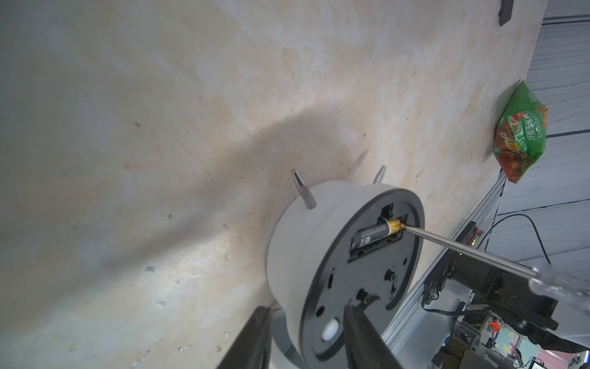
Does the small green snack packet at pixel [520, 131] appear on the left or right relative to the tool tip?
right
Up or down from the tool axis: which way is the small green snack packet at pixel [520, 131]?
up
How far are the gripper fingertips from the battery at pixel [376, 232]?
5.3 centimetres
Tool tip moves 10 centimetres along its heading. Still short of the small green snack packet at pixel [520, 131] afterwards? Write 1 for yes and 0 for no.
1
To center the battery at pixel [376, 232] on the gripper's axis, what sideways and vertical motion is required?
4.0 centimetres right / 2.1 centimetres up
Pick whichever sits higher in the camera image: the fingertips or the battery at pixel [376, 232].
the battery at pixel [376, 232]
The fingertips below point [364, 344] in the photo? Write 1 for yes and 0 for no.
0
